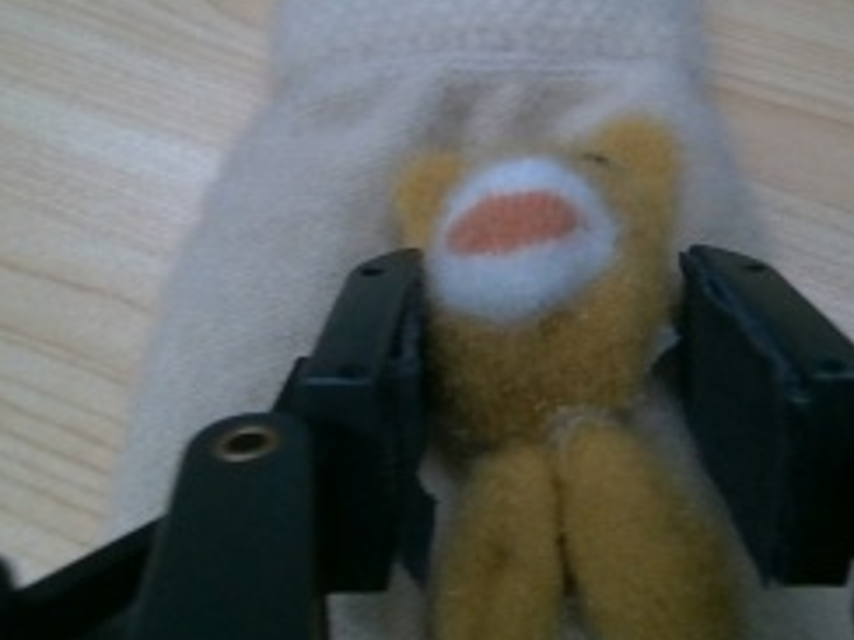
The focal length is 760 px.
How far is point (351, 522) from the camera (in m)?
0.070
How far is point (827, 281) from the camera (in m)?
0.124
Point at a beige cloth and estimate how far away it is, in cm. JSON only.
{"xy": [488, 15], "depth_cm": 12.7}
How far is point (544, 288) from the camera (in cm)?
8.1
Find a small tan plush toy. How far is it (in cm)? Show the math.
Pixel: (537, 229)
Opposite edges: (545, 151), (584, 621)
Size in the image = √((584 - 545)² + (621 - 151)²) = 472 px
Physical size ≈ 5.0 cm
Depth = focal length · physical size / size in the image = 760 · 5.0 / 472 = 8.1 cm
